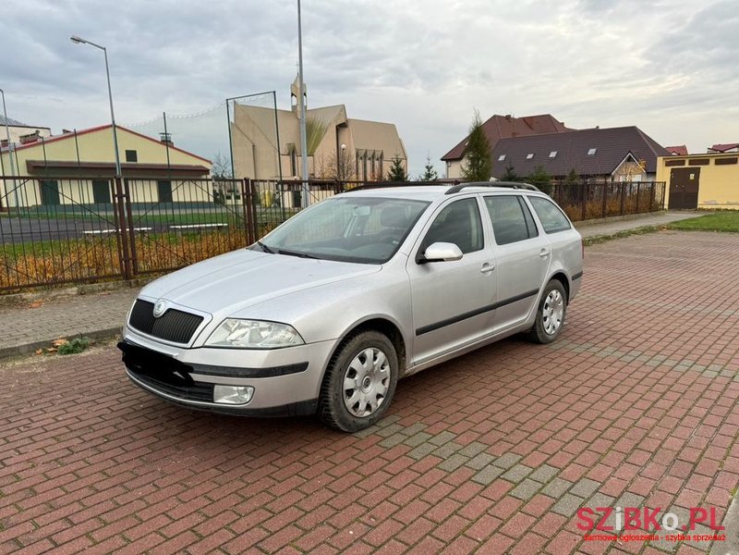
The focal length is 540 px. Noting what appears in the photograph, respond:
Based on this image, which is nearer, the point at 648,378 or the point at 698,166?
the point at 648,378

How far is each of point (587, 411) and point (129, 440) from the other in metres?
3.35

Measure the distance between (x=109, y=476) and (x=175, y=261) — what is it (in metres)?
6.77

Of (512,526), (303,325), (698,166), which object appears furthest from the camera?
(698,166)

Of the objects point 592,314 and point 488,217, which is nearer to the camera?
point 488,217

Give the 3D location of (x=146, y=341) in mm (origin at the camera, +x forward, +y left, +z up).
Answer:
(3590, 1494, -430)

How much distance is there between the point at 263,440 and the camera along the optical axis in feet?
12.1

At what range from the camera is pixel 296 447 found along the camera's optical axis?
3588 millimetres

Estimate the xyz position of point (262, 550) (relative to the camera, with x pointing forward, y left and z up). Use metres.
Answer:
(2.56, 0.51, -1.31)

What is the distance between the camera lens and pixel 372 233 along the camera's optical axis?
174 inches

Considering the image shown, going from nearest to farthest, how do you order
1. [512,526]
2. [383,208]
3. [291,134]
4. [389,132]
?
1. [512,526]
2. [383,208]
3. [291,134]
4. [389,132]

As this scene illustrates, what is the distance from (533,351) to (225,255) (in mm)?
3270

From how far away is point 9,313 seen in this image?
7.23 m

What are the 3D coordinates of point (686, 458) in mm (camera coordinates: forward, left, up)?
(3381, -2002, -1139)

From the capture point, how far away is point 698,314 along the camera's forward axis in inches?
283

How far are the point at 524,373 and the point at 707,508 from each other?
2167mm

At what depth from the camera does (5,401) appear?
4.45 metres

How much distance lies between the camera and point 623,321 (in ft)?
22.5

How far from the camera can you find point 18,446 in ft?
12.0

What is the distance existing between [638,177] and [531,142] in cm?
1688

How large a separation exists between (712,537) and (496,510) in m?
1.03

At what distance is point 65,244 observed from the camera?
339 inches

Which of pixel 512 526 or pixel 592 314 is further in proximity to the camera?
pixel 592 314
